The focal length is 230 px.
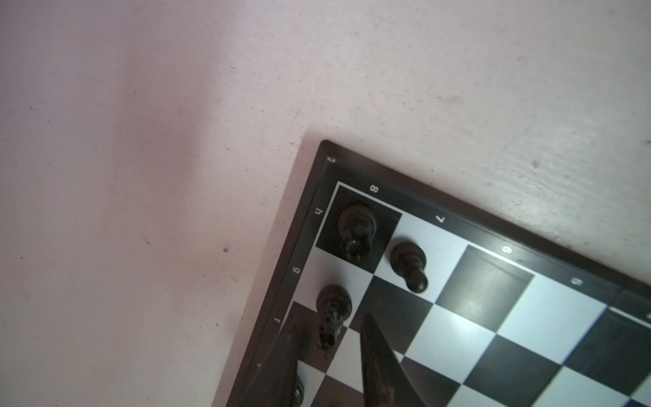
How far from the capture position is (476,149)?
4.31 inches

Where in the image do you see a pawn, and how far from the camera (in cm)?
(409, 262), 9.6 cm

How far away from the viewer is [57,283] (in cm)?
17.0

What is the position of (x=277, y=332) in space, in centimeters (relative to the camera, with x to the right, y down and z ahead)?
(-2.8, 6.9, 12.7)

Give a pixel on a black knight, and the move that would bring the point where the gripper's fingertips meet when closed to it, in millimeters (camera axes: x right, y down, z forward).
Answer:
(332, 306), offset (3, -7, 7)

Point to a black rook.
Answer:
(358, 226)

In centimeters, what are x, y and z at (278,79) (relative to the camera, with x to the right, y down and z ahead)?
(-2.5, -5.8, 11.7)

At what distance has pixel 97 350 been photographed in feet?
0.581

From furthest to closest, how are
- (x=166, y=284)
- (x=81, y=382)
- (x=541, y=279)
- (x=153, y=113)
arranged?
(x=81, y=382), (x=166, y=284), (x=153, y=113), (x=541, y=279)

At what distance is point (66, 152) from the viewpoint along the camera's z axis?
146 millimetres

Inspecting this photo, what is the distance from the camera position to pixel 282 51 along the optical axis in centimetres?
11.4

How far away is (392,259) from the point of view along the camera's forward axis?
0.345 ft

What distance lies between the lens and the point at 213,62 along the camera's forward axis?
0.121 metres

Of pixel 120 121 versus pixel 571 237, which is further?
pixel 120 121

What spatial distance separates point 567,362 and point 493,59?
136mm

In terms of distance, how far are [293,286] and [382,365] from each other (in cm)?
6.2

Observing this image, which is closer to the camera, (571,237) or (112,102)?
(571,237)

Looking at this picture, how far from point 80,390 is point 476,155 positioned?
1.097 ft

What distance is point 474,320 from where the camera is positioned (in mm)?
109

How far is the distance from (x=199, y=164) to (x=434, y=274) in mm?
138
